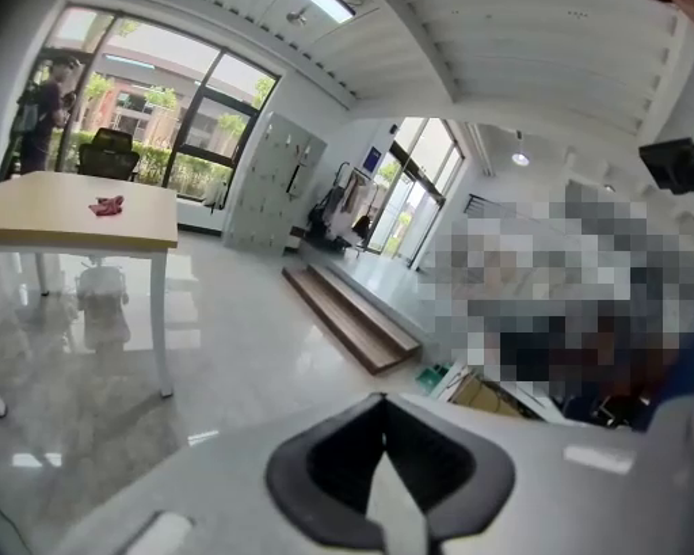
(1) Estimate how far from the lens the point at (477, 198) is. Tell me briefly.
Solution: From where the picture was taken, the point at (477, 198) is about 625.8 cm away.
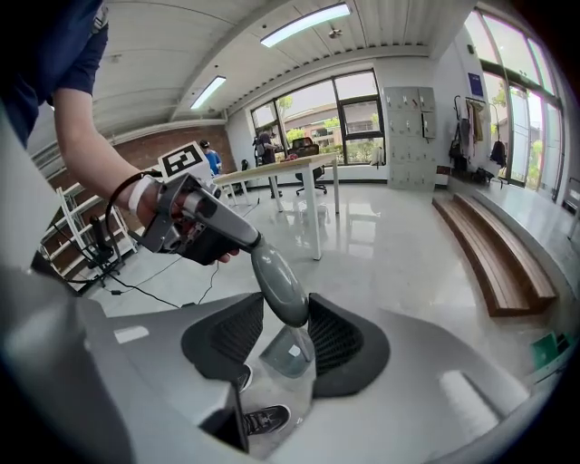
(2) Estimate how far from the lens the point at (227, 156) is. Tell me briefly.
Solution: From where the picture was taken, the point at (227, 156) is about 411.3 cm away.
